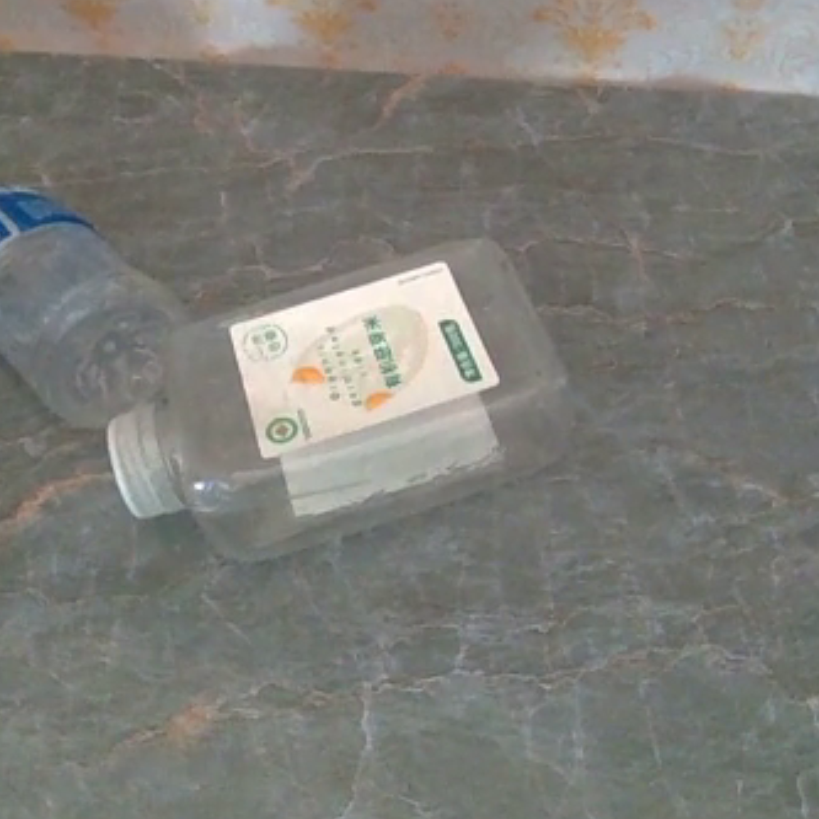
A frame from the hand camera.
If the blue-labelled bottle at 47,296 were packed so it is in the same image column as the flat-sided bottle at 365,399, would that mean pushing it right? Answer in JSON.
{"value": "yes"}
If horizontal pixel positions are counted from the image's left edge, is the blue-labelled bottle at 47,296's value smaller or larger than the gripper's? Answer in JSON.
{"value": "smaller"}
